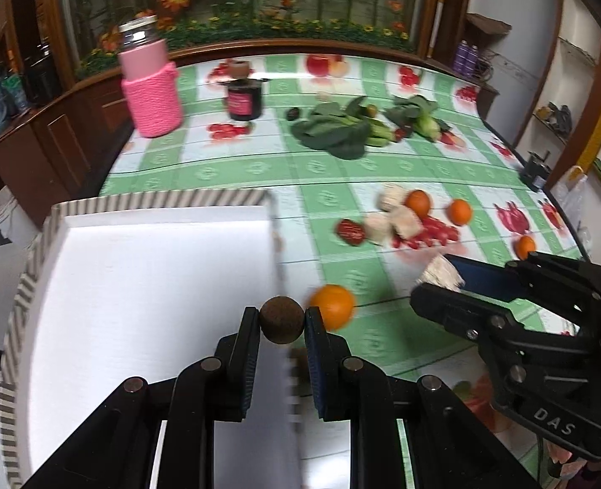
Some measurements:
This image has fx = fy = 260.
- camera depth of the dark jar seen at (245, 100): 12.9 in
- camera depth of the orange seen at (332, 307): 6.5 in
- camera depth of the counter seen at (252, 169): 11.2 in
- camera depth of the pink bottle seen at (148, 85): 9.9 in
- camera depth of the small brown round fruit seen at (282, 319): 4.4 in
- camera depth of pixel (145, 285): 7.1 in
